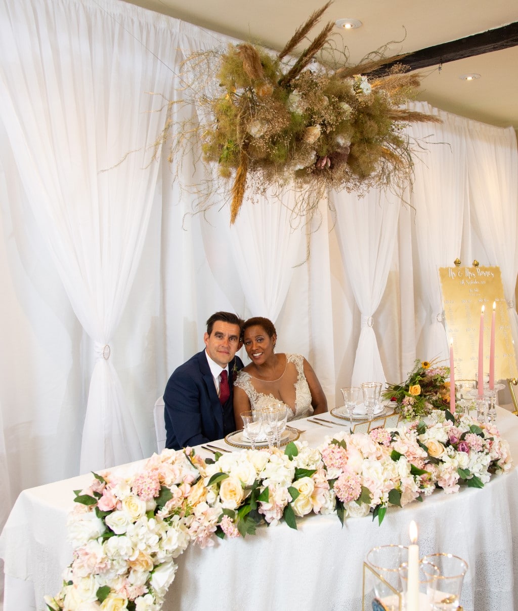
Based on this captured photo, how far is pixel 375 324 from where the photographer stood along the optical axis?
5559 millimetres

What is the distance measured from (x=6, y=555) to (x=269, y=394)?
1817 millimetres

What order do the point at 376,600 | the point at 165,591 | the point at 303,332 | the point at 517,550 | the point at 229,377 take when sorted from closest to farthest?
the point at 376,600 < the point at 165,591 < the point at 517,550 < the point at 229,377 < the point at 303,332

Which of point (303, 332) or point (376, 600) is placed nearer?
point (376, 600)

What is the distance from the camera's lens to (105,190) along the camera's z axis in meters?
3.52

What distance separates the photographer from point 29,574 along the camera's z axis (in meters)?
2.07

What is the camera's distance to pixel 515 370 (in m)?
5.47

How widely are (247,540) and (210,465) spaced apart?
249 millimetres

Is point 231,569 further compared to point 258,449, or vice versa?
point 258,449

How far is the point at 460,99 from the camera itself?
5.91m

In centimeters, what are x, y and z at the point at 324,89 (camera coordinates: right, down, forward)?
(26, -86, 233)

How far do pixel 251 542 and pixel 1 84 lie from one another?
270cm

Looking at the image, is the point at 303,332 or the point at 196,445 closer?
the point at 196,445

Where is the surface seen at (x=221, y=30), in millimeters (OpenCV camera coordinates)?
(-266, -1965, 4168)

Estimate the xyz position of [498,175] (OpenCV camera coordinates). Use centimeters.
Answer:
(268, -145, 654)

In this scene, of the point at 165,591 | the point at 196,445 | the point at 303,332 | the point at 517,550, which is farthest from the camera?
the point at 303,332

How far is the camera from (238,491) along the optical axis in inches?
65.6

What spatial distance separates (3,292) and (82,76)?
4.45ft

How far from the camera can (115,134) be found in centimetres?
357

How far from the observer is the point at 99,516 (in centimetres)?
155

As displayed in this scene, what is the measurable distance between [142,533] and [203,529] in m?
0.18

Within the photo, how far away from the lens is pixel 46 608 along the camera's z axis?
201 cm

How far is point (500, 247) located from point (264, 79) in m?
5.01
